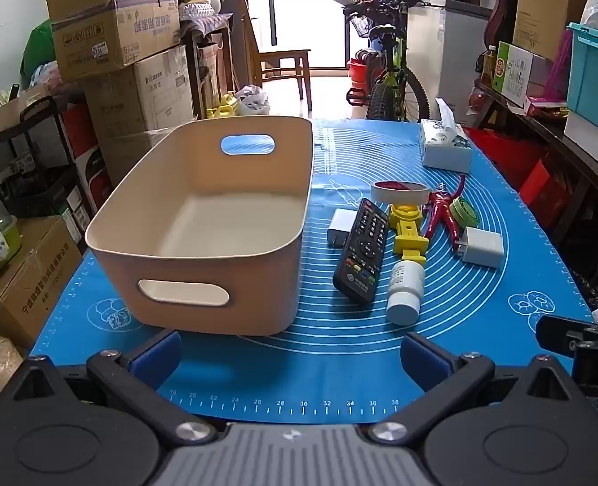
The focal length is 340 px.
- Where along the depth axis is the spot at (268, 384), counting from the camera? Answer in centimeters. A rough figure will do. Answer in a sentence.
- The distance between the camera and the spot at (268, 384) comes out to 27 cm.
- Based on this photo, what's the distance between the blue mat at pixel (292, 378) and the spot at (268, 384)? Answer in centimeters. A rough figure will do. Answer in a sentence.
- The distance separating the blue mat at pixel (292, 378) and the spot at (268, 384) is roughly 2 cm.
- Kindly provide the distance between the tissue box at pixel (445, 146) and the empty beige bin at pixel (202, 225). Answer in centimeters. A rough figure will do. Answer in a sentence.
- The empty beige bin at pixel (202, 225) lies at a distance from the tissue box at pixel (445, 146) of about 42 cm.
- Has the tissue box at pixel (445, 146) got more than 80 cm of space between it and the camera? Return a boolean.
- false
